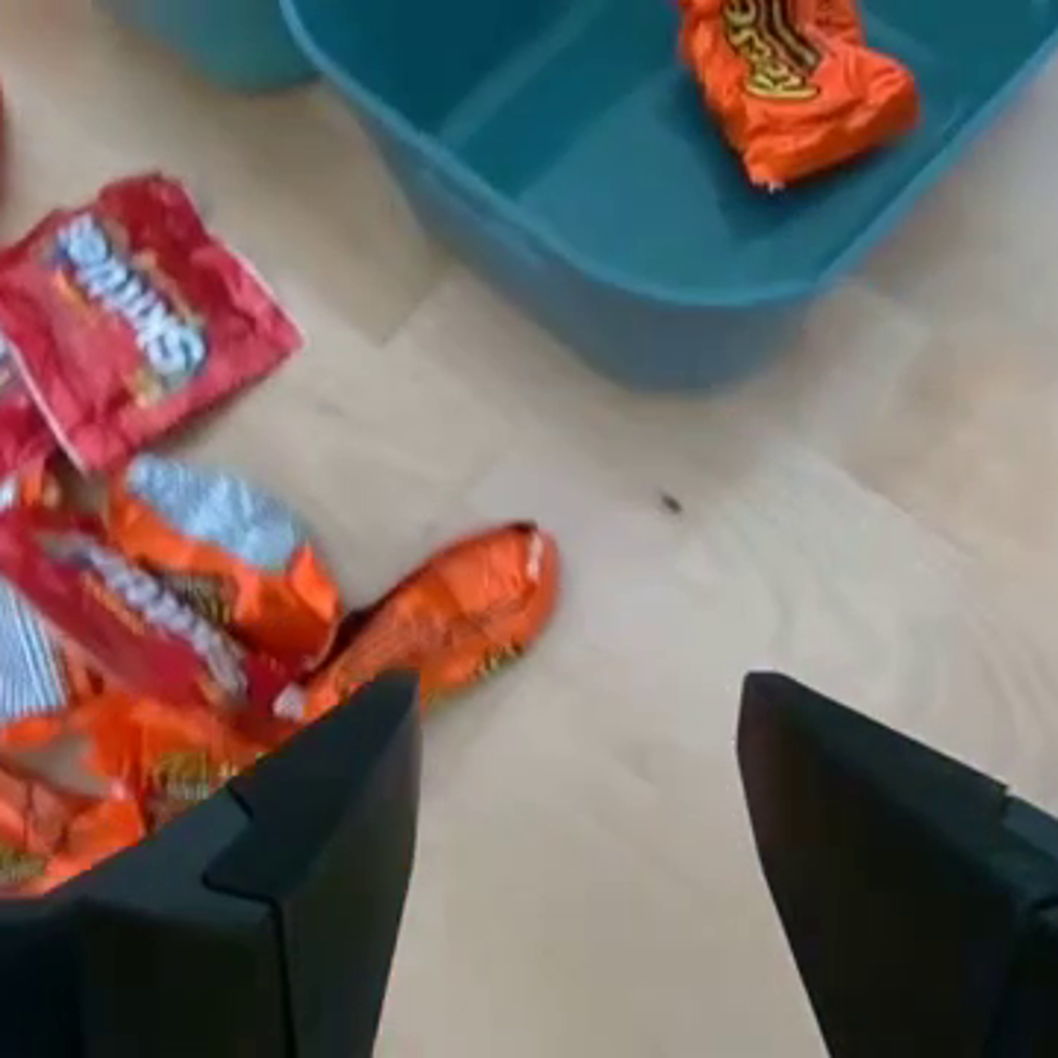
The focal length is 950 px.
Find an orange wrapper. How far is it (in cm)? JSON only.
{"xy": [454, 621], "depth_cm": 22.9}
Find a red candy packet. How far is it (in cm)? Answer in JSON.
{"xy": [142, 324], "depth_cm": 26.2}
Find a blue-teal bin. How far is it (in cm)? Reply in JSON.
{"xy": [527, 98], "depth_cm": 28.0}
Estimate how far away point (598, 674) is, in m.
0.238
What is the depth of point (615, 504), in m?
0.249
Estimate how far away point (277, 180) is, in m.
0.289
